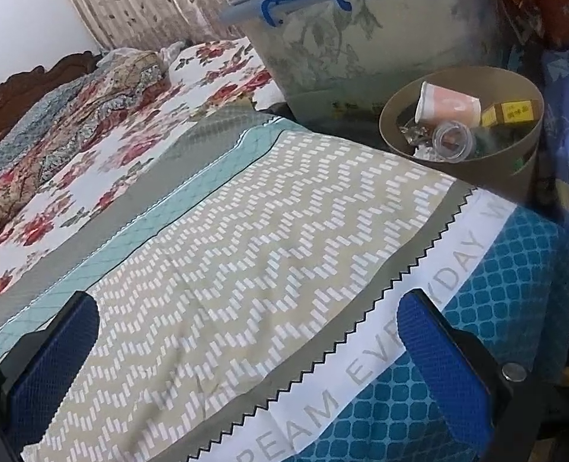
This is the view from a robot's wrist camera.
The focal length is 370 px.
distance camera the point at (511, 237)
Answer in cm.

Roughly 23.6 cm

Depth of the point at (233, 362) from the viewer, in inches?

Roughly 10.2 in

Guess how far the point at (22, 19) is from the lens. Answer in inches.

Roughly 65.8 in

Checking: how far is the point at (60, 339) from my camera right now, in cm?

Roughly 8.3 cm

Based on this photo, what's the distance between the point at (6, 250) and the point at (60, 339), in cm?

Roughly 120.7 cm

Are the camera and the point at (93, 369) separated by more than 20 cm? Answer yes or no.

Yes

